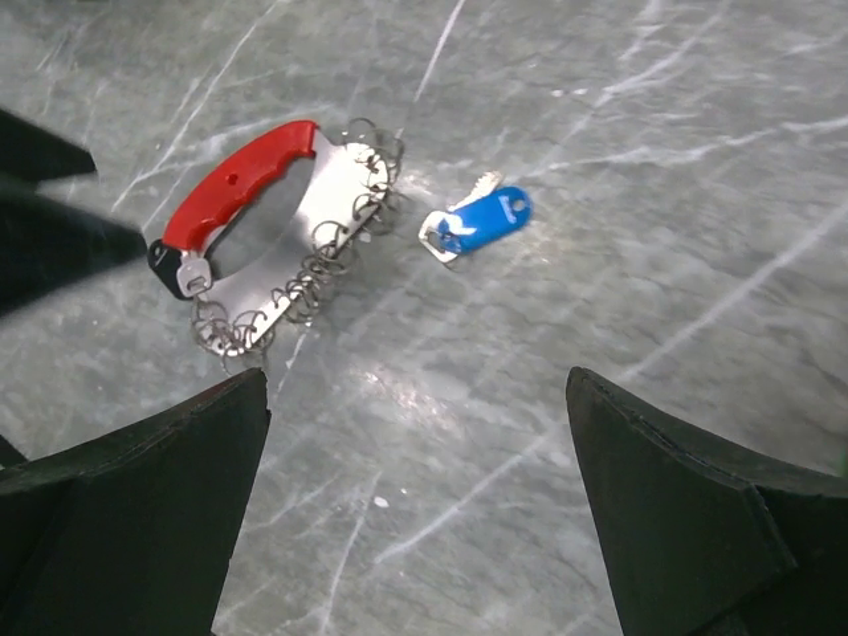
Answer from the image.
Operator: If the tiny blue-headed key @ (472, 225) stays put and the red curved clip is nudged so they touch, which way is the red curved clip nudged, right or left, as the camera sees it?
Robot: right
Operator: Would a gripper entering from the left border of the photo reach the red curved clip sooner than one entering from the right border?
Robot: yes
